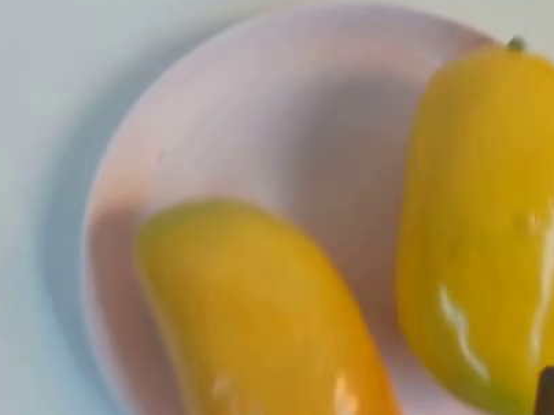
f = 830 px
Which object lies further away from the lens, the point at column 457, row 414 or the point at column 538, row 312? The point at column 457, row 414.
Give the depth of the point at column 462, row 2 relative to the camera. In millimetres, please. ~305 mm.
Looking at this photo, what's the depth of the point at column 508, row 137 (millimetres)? ~231 mm.
